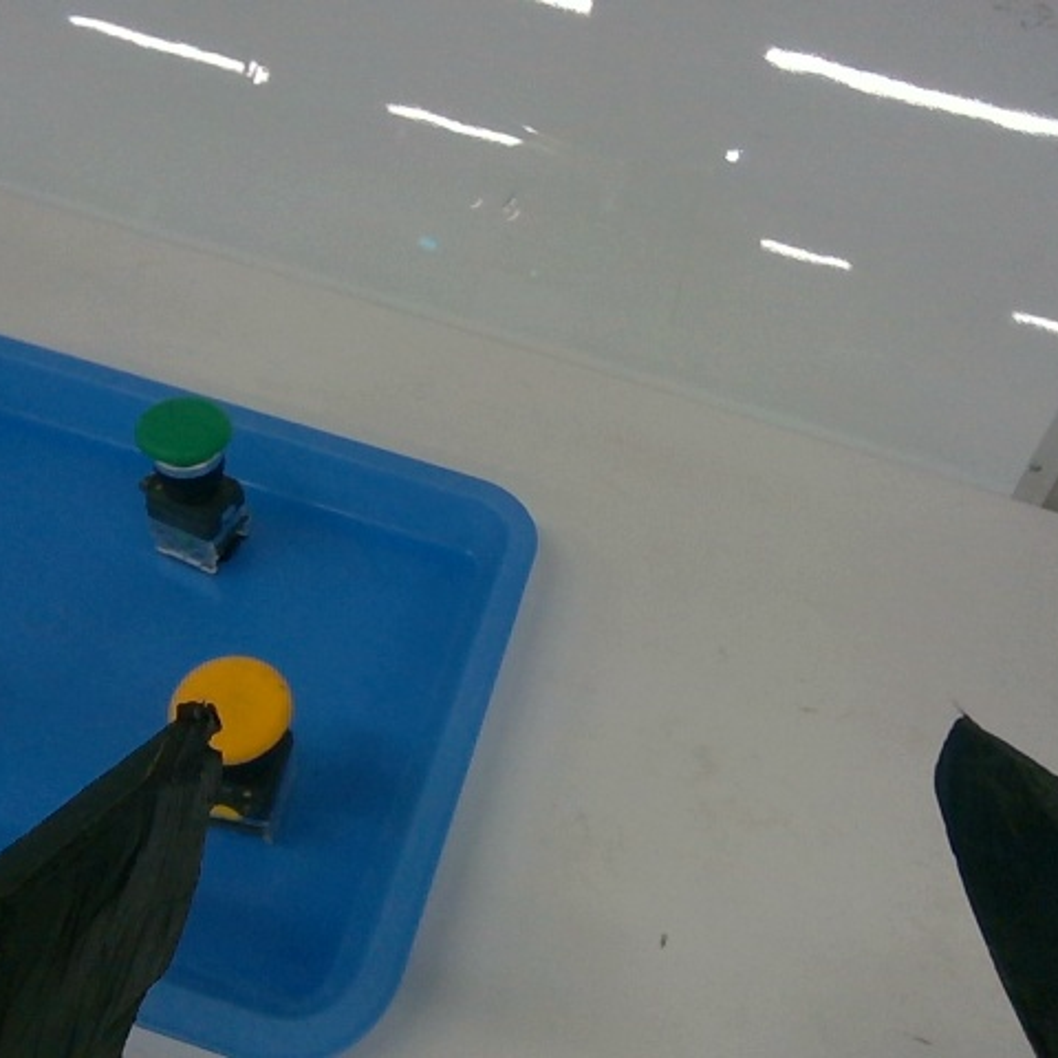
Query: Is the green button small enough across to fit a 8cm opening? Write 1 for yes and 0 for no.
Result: 1
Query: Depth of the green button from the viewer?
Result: Looks like 35.2cm.
